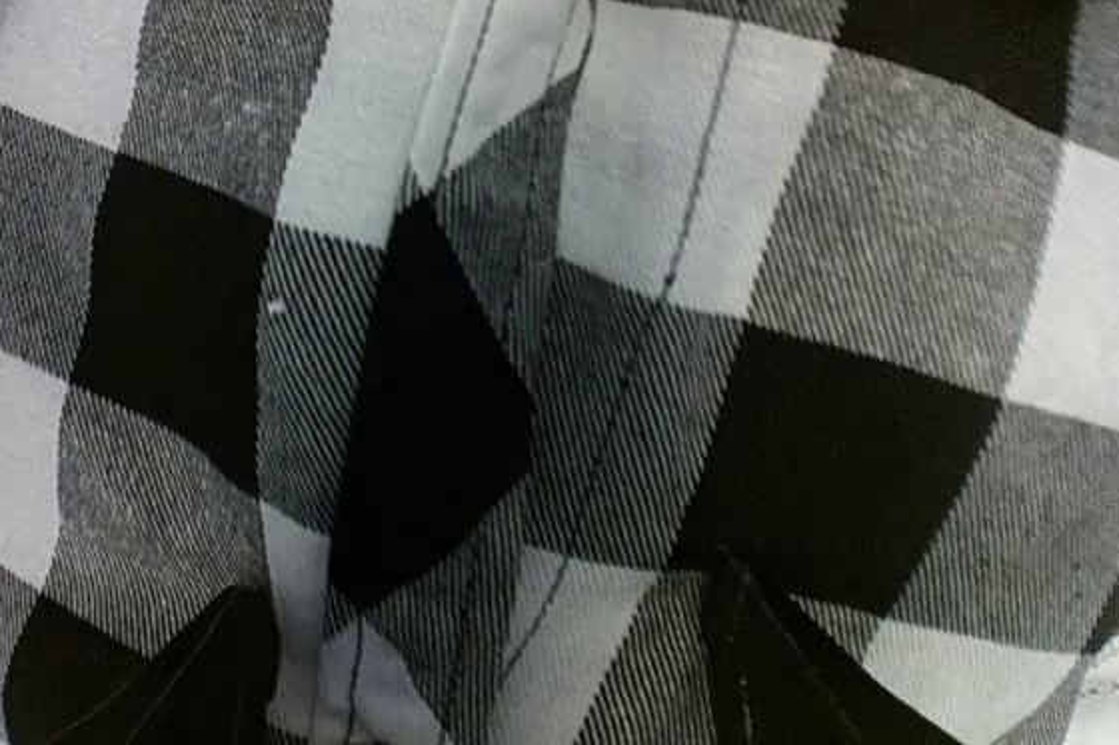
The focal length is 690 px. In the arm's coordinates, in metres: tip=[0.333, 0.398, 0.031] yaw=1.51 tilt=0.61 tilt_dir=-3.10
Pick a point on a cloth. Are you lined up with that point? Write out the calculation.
Cloth: pixel (496, 280)
Going straight down, the gripper lands at: (484, 625)
Error right in the image ≈ 0.003 m
Error up in the image ≈ 0.050 m
Image right, in the arm's axes = (cos(yaw), sin(yaw)) = (cos(1.51), sin(1.51)) = (0.061, 0.998)
Image up, in the arm's axes = (-sin(yaw), cos(yaw)) = (-0.998, 0.061)
Move = error right * image right + error up * image up = 0.003 * (0.061, 0.998) + 0.050 * (-0.998, 0.061) = (-0.050, 0.006) m
Target = tip + move = (0.333, 0.398) + (-0.050, 0.006) = (0.283, 0.404) m
Distance to move = sqrt((-0.050)^2 + 0.006^2) = 0.050 m
Lined up (within 0.02 m)? 0.050 >= 0.02, so no
